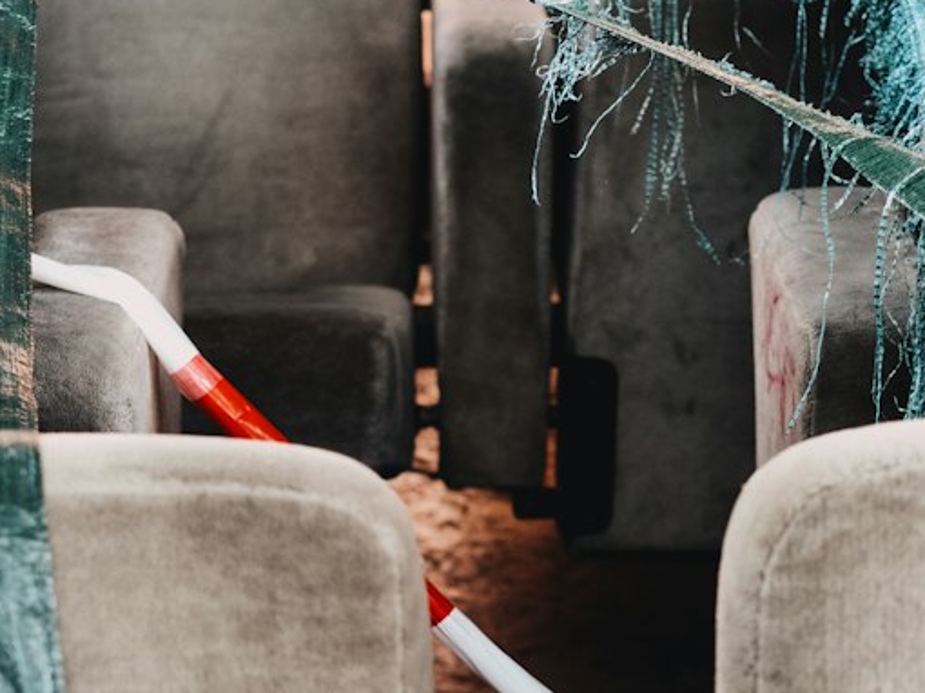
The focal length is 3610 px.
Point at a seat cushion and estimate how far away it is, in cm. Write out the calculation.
Location: (320, 365)
Edge pixels: (189, 309), (412, 409)
Size in pixels = √((412 - 189)² + (409 - 309)²) = 244 px
Physical size ≈ 25.0 cm
Distance = focal length · physical size / size in pixels = 3610 · 25.0 / 244 = 369.9 cm
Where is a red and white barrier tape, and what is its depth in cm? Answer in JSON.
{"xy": [439, 610], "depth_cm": 290.9}
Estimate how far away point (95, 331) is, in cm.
289.3
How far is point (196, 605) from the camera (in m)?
2.189
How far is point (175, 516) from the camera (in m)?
2.181
